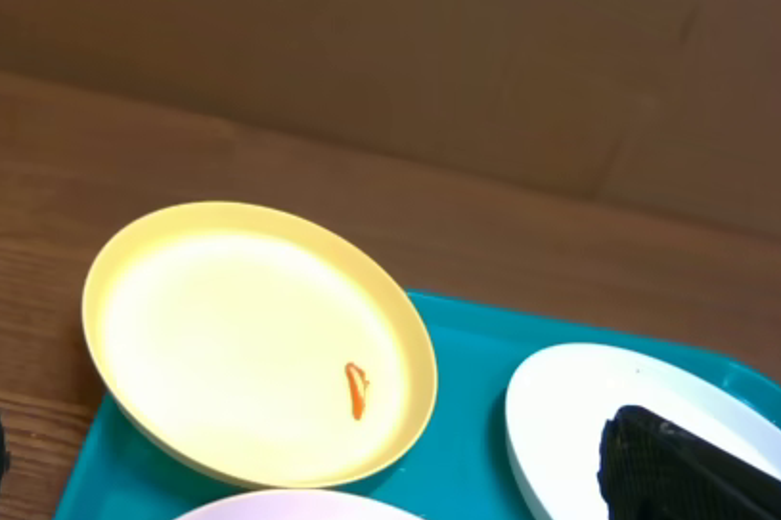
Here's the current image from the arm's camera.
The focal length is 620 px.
Query: Which vertical line of a 3x3 composition grid lies farther from the plate at pixel (259, 345): left or right?
A) left
B) right
Result: B) right
Query: In a list sorted by increasing x-coordinate, would an object exactly at the image centre come after or before the plate at pixel (259, 345)?
A) after
B) before
Result: A) after
